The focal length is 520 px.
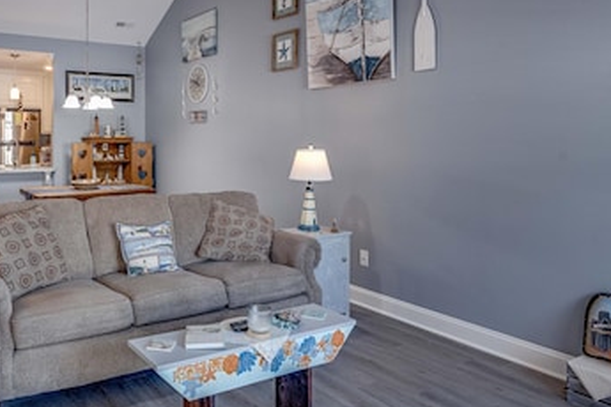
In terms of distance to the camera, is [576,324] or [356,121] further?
[356,121]

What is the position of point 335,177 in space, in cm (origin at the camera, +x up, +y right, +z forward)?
(23, 22, 448)

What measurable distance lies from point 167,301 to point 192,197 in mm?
1013

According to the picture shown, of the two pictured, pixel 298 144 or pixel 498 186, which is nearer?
pixel 498 186

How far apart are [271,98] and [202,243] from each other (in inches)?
80.4

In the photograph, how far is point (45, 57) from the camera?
22.3ft

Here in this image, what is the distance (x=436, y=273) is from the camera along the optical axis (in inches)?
152

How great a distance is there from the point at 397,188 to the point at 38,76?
6963mm

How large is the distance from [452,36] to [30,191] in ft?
13.9

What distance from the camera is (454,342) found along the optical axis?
12.3 ft

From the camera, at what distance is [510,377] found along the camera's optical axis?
10.8ft

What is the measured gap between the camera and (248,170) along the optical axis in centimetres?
545

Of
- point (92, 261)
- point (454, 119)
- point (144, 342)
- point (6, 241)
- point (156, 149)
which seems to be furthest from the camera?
point (156, 149)

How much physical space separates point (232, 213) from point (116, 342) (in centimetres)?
123

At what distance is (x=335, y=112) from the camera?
4.42 meters

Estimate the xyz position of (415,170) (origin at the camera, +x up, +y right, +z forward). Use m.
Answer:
(0.25, 0.74, 3.92)

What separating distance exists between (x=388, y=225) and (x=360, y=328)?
78cm

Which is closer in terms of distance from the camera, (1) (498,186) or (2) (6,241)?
(2) (6,241)

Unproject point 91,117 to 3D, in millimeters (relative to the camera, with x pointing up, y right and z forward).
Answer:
(1193, -2998, 6785)

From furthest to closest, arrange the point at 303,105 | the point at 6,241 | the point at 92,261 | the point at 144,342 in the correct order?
the point at 303,105, the point at 92,261, the point at 6,241, the point at 144,342

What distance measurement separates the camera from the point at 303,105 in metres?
4.70

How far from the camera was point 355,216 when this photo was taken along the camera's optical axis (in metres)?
4.37

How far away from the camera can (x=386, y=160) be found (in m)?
4.09
